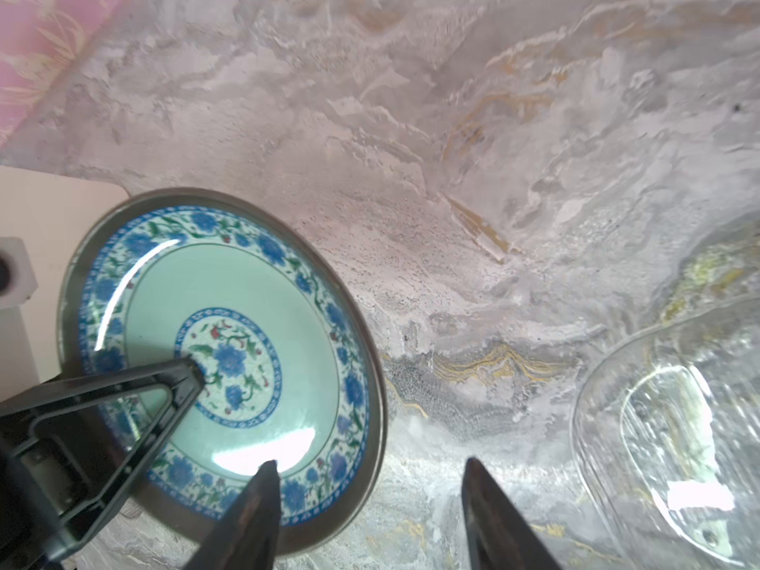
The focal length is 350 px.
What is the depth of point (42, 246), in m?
0.31
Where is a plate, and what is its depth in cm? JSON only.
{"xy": [193, 278], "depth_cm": 15.8}
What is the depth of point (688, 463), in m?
0.18
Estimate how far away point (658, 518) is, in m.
0.19
